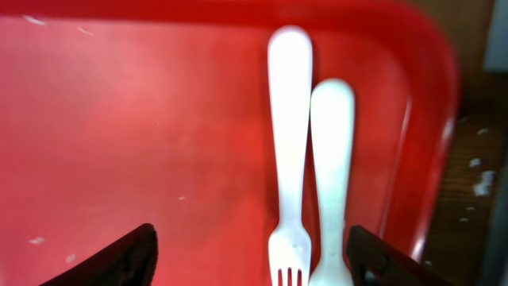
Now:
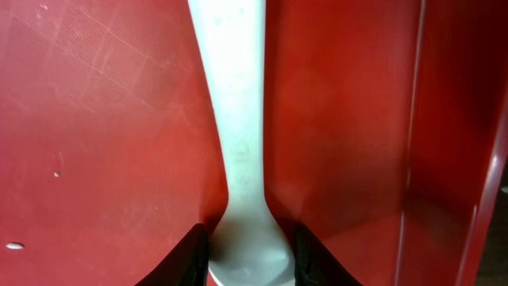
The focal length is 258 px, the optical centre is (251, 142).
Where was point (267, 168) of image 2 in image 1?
[306, 220]
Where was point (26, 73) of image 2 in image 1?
[192, 141]
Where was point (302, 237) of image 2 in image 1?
on the gripper
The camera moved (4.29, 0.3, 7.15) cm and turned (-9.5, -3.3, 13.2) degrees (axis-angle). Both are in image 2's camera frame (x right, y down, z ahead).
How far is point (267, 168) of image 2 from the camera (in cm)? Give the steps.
Same point in image 1: (306, 220)
Lens distortion: small
Without the rotation = (306, 220) rotated by (9.5, 3.3, -13.2) degrees = (331, 160)
Shift in x = 331 - 267 = 64 px
Pixels from centre = 331 - 251 = 80 px
Depth = (focal length * move right - pixels from centre * move ahead) / shift = (258 * 4.29 - 80 * 7.15) / 64 = (1106.82 - 572) / 64 = 534.82 / 64 = 8.4 cm
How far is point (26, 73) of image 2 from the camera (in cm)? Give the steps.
Same point in image 1: (192, 141)
Lens distortion: small
Without the rotation = (192, 141) rotated by (9.5, 3.3, -13.2) degrees = (203, 110)
Shift in x = 203 - 26 = 177 px
Pixels from centre = 203 - 251 = -48 px
Depth = (focal length * move right - pixels from centre * move ahead) / shift = (258 * 4.29 - (-48) * 7.15) / 177 = (1106.82 - (-343.2)) / 177 = 1450.02 / 177 = 8.2 cm
